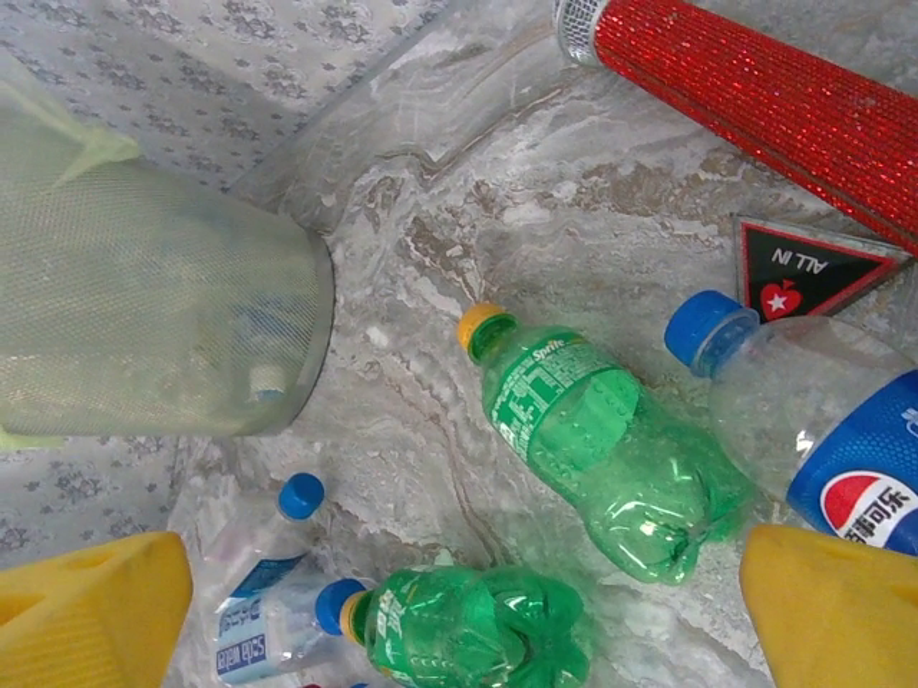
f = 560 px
Operator: If the gripper must move toward the triangular card seen at 796,264, should it shift left or right in the camera image?
Robot: right
Operator: Suppose two copies of the triangular card seen at 796,264 slid sideways at the same speed in opposite directions. Which way, left or right, is the one that exits the photo first going?
Robot: right
